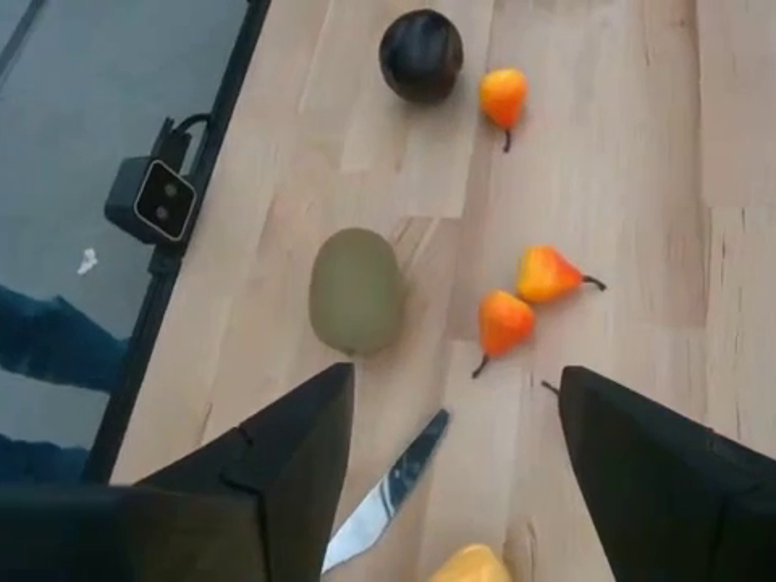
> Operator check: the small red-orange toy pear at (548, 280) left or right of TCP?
Right, as far as I can tell.
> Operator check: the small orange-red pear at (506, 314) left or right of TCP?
Right, as far as I can tell.
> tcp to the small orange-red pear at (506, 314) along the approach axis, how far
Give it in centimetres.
15.7 cm from the fingertips.
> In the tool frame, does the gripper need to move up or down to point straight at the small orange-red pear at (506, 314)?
Move the gripper down.
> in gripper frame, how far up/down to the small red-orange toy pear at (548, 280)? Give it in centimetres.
Go 3.4 cm down.
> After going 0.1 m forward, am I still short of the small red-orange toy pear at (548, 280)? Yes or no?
Yes
